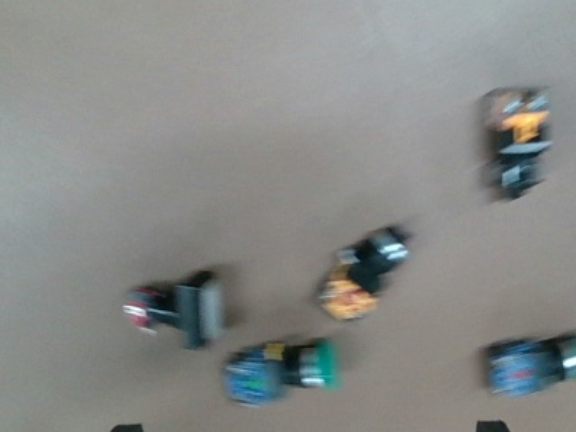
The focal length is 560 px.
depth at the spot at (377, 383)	44.1 cm
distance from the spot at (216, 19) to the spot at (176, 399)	28.8 cm
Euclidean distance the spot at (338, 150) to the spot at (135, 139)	14.3 cm
